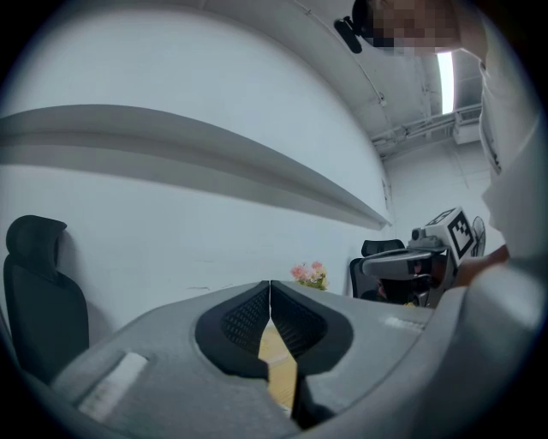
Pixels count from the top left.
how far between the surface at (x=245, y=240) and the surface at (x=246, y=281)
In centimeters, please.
roughly 16.9 cm
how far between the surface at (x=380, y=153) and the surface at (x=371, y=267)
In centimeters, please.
roughly 363.4 cm
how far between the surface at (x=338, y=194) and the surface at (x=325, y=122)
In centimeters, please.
roughly 53.0 cm
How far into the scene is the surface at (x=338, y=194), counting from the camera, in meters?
Roughly 0.826 m from the viewpoint.
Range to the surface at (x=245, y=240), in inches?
20.0 in or so.
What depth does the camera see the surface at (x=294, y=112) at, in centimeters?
It's roughly 55.5 cm from the lens.
